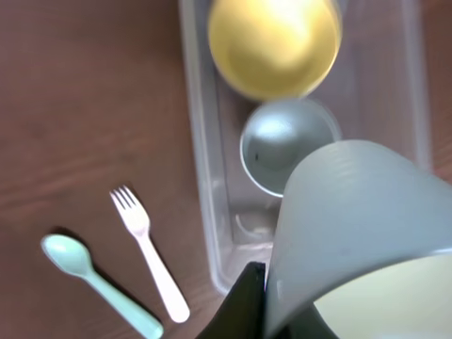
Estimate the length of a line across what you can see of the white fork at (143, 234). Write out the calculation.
Physical span: about 16.1 cm
Endpoints: (120, 187), (185, 319)
Apparent span = sqrt((185 - 120)^2 + (319 - 187)^2) = 147 px
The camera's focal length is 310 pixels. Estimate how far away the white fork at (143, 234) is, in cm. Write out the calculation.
Depth = focal length * physical span / apparent span = 310 * 16.1 / 147 = 34.0 cm
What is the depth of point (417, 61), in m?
0.349
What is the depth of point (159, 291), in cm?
33.3
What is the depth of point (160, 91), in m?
0.330
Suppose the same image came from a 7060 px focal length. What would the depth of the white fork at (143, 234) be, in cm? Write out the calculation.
Depth = focal length * physical span / apparent span = 7060 * 16.1 / 147 = 773.2 cm
